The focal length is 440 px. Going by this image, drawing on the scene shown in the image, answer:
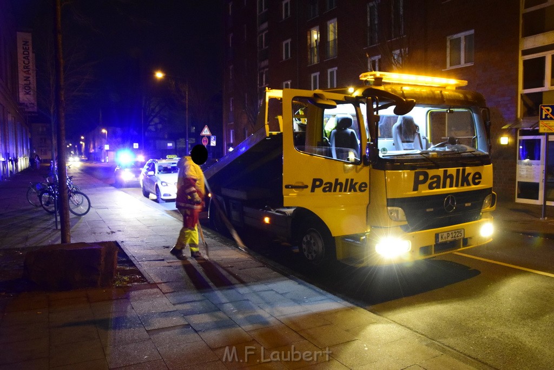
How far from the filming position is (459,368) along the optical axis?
376 centimetres

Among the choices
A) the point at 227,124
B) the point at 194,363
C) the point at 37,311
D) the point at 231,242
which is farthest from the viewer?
the point at 227,124

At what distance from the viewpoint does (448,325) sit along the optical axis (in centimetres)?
474

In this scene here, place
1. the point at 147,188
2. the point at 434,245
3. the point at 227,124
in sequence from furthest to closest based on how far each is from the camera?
the point at 227,124 → the point at 147,188 → the point at 434,245

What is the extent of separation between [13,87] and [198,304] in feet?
126

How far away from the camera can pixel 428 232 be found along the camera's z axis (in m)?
5.79

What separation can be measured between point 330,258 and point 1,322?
4082 millimetres

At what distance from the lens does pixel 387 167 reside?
568 cm

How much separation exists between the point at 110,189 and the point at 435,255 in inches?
706

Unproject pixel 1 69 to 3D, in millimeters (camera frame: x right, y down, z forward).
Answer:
(-17128, -7161, 27266)

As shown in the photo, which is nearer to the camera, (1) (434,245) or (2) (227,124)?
(1) (434,245)

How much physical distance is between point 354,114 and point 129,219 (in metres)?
7.92

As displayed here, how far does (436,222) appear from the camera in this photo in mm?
5926

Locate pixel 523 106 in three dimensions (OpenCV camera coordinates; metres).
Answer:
(8.83, -2.80, 15.69)

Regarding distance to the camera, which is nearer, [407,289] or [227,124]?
[407,289]

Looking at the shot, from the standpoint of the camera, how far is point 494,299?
557 centimetres

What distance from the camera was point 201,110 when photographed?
1809 inches

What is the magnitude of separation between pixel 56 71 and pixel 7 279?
10.8 feet

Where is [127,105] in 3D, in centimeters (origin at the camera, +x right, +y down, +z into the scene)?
(-2293, -1223, 6750)

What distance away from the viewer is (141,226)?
10750 millimetres

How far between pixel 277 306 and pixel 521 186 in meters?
13.7

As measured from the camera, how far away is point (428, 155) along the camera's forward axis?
5.97 m

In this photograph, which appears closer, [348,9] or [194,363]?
[194,363]
